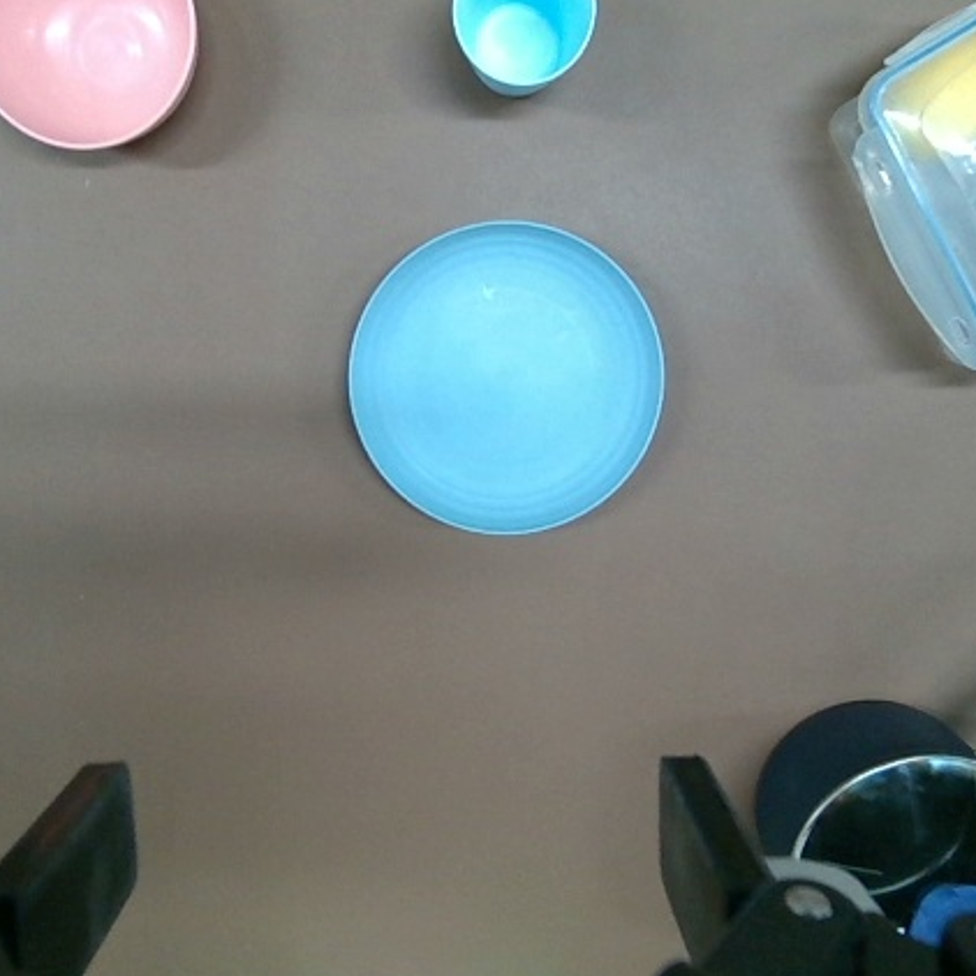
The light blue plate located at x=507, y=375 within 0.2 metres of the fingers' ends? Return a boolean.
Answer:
False
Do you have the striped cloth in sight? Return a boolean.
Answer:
False
